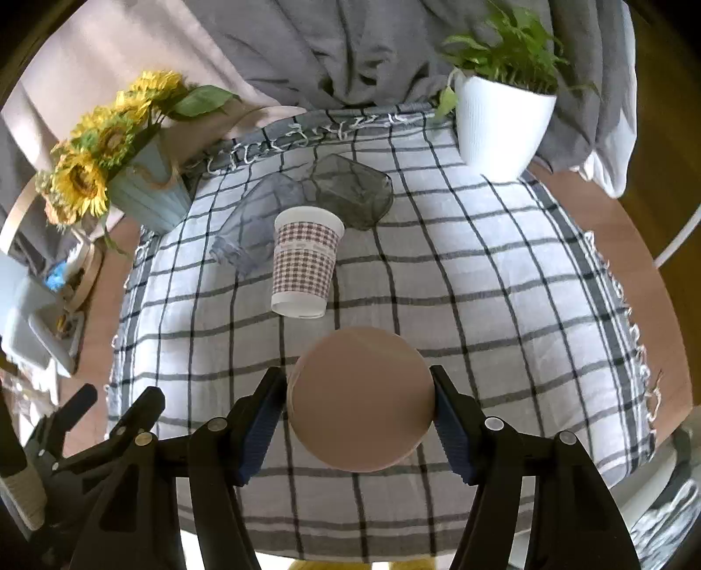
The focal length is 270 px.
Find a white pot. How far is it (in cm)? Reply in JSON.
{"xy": [502, 121], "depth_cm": 23.0}
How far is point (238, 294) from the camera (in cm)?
29.3
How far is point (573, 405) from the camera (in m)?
0.181
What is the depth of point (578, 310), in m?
0.220
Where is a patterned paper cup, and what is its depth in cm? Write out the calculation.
Pixel: (307, 234)
Opposite edges: (274, 260), (334, 263)
Size in the image = √((334 - 274)² + (263 - 260)²) = 60 px
Real size ≈ 5.7 cm
Distance from the camera = focal length · real size / size in the image = 270 · 5.7 / 60 = 25.6 cm
